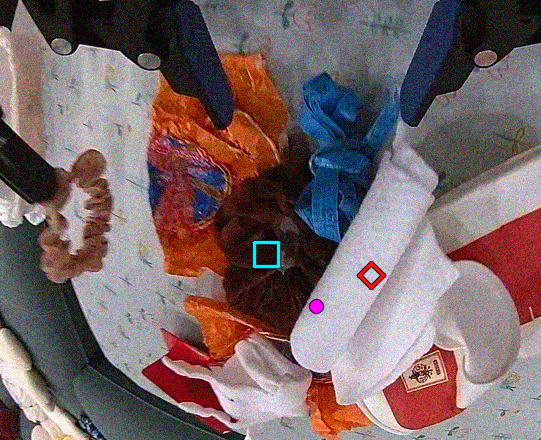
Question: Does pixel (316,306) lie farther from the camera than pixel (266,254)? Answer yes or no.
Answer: No.

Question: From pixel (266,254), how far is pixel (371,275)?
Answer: 5.4 cm.

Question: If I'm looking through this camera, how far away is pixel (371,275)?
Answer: 11.1 cm.

